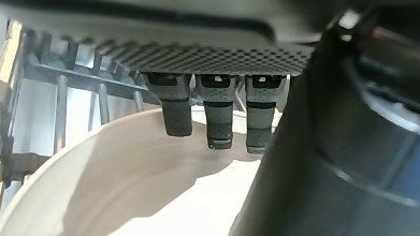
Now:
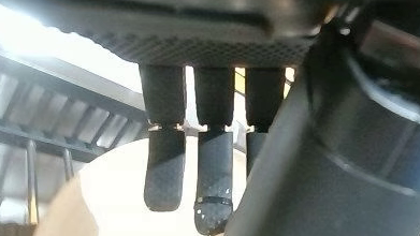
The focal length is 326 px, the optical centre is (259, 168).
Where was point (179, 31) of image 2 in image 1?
on the gripper
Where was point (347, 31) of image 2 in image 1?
on the gripper
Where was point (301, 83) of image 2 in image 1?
on the gripper
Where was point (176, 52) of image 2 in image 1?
on the gripper
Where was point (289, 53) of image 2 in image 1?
on the gripper
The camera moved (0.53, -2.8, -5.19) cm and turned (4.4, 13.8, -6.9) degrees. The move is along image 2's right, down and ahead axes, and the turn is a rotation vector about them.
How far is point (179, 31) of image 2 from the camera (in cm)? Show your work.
In image 1: it moves with the camera, so can't triangulate
Depth by eye ~ 5.9 cm
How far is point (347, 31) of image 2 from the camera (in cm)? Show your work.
In image 1: it moves with the camera, so can't triangulate
Depth by eye ~ 5.3 cm
